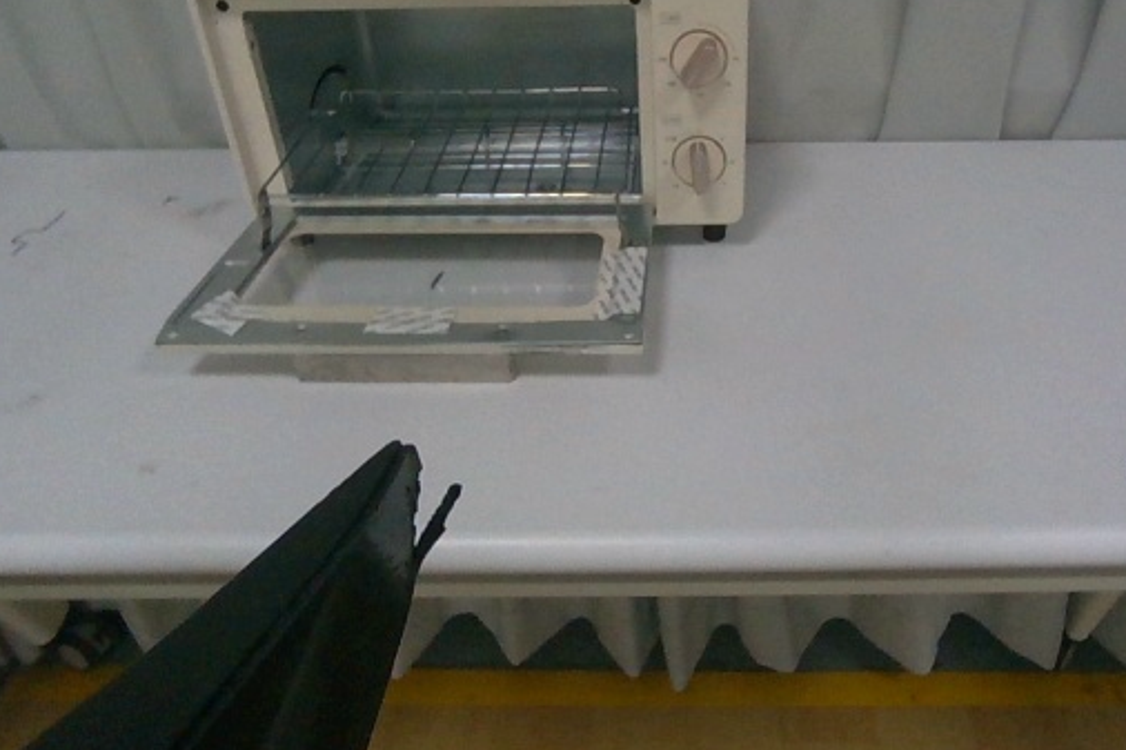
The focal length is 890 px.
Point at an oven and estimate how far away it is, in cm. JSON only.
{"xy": [475, 114], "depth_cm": 77.2}
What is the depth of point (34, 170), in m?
0.821
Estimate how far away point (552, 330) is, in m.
0.520
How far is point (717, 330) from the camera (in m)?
0.587
